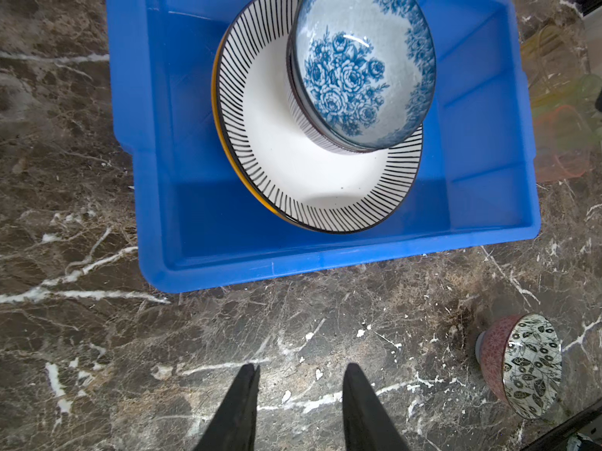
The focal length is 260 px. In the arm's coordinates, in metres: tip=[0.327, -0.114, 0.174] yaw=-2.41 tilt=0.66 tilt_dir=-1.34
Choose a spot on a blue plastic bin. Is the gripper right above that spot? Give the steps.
Blue plastic bin: at (333, 261)
Going straight down, the gripper lands at: (236, 307)
Gap right in the picture ≈ 0.052 m
Gap up in the picture ≈ 0.041 m
Picture right, in the arm's axes = (cos(yaw), sin(yaw)) = (cos(-2.41), sin(-2.41)) = (-0.744, -0.668)
Picture up, in the arm's axes = (-sin(yaw), cos(yaw)) = (0.668, -0.744)
Move = gap right * picture right + gap up * picture up = 0.052 * (-0.744, -0.668) + 0.041 * (0.668, -0.744) = (-0.011, -0.065) m
Target = tip + move = (0.327, -0.114) + (-0.011, -0.065) = (0.316, -0.179) m
Distance to move = sqrt((-0.011)^2 + (-0.065)^2) = 0.066 m
Lined up (within 0.02 m)? 0.066 >= 0.02, so no
